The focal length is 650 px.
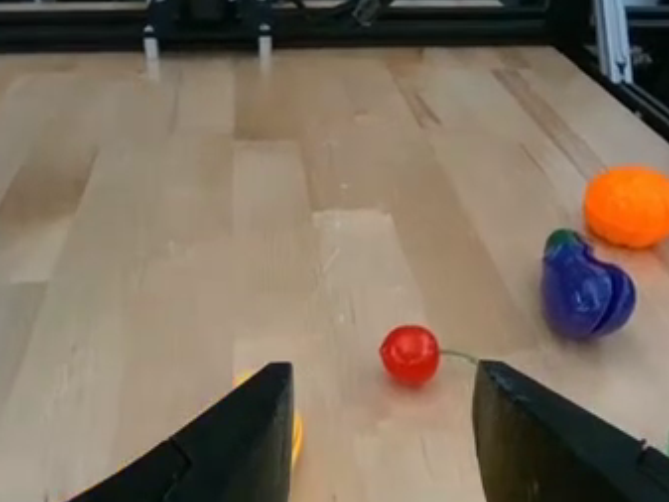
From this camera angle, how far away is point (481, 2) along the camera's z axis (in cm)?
73.3

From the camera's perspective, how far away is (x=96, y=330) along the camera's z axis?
0.979 ft

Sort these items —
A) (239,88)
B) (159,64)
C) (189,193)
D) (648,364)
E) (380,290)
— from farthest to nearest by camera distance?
(159,64) → (239,88) → (189,193) → (380,290) → (648,364)

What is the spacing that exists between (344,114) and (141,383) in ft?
1.008

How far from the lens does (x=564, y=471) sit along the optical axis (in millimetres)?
72

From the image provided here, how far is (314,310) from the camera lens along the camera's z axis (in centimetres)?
31.4

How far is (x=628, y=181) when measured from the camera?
361 mm

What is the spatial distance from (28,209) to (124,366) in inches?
6.20

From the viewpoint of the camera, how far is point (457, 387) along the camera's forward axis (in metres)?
0.274

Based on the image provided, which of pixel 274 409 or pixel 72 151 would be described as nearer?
pixel 274 409

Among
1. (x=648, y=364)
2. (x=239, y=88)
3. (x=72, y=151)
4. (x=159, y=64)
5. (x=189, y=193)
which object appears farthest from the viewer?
(x=159, y=64)

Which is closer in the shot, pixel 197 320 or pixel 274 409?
pixel 274 409

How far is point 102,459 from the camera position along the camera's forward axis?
0.782 ft

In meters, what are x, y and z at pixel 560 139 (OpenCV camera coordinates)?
(0.170, -0.083, 0.488)

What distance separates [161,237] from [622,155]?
0.329 m

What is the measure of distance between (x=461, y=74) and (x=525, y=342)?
360 mm

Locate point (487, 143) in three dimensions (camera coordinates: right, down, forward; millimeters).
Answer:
(112, -78, 477)

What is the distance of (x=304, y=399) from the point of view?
0.874 ft

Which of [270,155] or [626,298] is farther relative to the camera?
[270,155]

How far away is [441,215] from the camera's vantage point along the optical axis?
15.45 inches

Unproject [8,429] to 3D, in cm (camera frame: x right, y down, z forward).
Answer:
(-12.8, 7.0, 24.8)

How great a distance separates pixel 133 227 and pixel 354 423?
18.9 centimetres

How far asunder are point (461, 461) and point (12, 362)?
19.7cm
